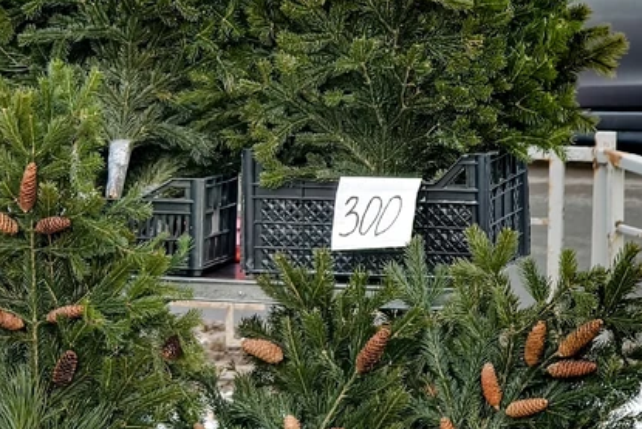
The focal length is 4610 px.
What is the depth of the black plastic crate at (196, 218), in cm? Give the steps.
Edges: (189, 176), (189, 275)
True size ~ 22.4 cm
Apparent size = 275 - 176 = 99 px
Depth = focal length * true size / apparent size = 4610 * 22.4 / 99 = 1043.1 cm
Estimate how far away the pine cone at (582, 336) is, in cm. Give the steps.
Edges: (558, 356), (601, 320)
True size ~ 11.6 cm
Apparent size = sqrt((601 - 558)**2 + (356 - 320)**2) = 56 px
Depth = focal length * true size / apparent size = 4610 * 11.6 / 56 = 954.9 cm
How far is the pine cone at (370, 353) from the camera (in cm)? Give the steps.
Edges: (390, 328), (356, 373)
True size ~ 11.6 cm
Apparent size = sqrt((390 - 356)**2 + (373 - 328)**2) = 56 px
Depth = focal length * true size / apparent size = 4610 * 11.6 / 56 = 954.9 cm
